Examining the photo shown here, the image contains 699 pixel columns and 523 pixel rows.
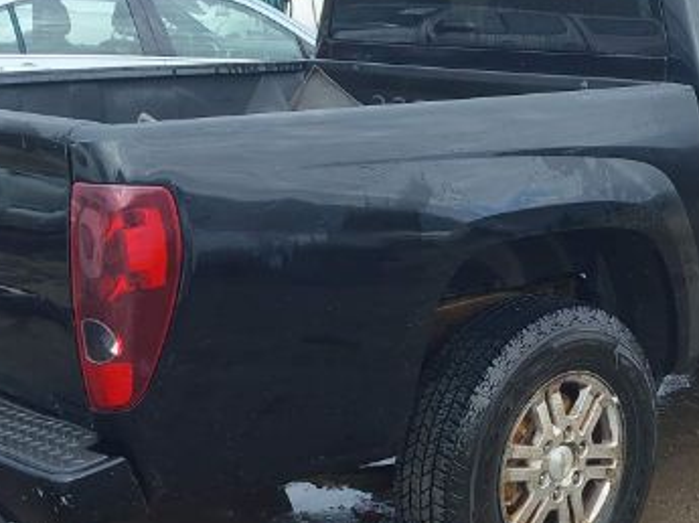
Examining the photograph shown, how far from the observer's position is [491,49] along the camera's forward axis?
169 inches

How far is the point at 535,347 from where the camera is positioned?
10.7ft

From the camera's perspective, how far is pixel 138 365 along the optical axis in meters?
2.70

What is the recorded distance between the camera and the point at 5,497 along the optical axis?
9.19 ft

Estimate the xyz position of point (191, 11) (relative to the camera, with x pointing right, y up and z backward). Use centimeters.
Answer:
(-90, 145, -758)

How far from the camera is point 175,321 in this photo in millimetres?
2693

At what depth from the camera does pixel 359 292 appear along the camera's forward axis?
294cm

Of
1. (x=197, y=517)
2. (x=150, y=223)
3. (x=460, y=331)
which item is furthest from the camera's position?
(x=197, y=517)

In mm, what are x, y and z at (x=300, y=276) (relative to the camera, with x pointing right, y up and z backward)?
(-103, -33, -2842)

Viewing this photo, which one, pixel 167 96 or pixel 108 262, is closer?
pixel 108 262

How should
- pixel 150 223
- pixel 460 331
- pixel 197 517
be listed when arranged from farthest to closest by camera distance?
pixel 197 517, pixel 460 331, pixel 150 223

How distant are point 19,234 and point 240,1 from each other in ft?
16.5

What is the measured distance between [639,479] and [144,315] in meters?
1.63

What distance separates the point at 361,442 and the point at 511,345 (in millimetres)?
474

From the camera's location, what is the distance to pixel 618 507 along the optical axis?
3569 mm

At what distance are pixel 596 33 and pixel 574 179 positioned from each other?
0.82 metres

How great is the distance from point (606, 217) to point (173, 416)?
4.25 ft

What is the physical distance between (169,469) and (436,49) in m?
2.19

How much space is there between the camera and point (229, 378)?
2.81 meters

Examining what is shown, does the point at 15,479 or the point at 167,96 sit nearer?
the point at 15,479

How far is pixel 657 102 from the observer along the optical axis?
11.7ft

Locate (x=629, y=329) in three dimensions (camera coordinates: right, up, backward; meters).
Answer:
(0.83, -0.20, -3.73)

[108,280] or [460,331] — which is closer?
[108,280]
